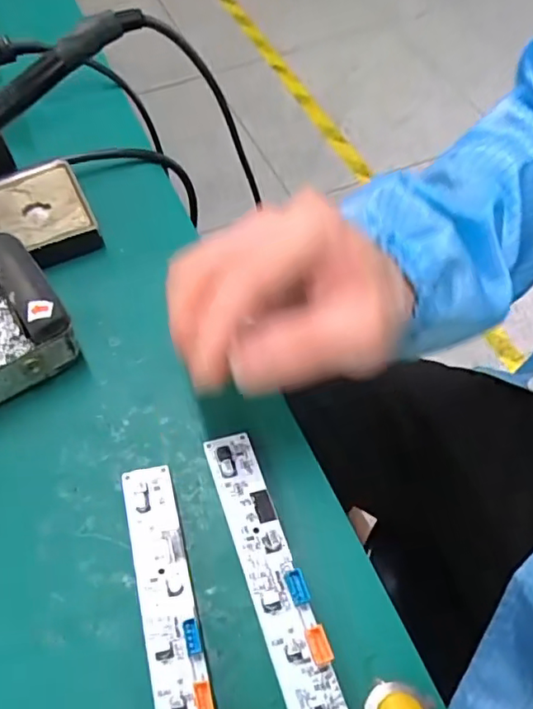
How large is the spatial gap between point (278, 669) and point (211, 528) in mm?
66

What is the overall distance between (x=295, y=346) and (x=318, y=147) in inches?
53.97

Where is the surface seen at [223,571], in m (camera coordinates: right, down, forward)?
(-0.019, 0.093, 0.231)

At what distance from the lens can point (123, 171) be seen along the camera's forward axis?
14.75 inches

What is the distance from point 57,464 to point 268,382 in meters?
0.117

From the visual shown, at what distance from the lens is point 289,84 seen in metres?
1.721

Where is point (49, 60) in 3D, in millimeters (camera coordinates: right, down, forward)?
(-105, -140, 281)

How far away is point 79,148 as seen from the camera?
424mm

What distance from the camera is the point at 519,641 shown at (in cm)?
37.5

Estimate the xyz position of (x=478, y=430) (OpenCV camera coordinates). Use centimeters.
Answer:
(17.5, 6.6, 48.4)

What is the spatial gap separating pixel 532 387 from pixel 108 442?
1.132 feet

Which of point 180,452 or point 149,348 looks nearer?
point 180,452

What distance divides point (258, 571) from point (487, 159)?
24.9 cm

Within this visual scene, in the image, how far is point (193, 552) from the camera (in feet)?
0.771

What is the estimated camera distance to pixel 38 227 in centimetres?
33.0

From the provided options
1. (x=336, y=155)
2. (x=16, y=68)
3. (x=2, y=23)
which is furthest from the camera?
(x=336, y=155)

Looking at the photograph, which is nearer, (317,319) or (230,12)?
(317,319)

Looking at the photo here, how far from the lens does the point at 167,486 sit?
0.790ft

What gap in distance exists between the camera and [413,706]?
0.197 m

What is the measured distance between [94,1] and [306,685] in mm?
2262

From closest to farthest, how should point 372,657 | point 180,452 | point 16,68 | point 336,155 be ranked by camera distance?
point 372,657 < point 180,452 < point 16,68 < point 336,155

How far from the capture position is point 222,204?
1.438 m

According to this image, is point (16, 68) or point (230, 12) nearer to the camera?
point (16, 68)
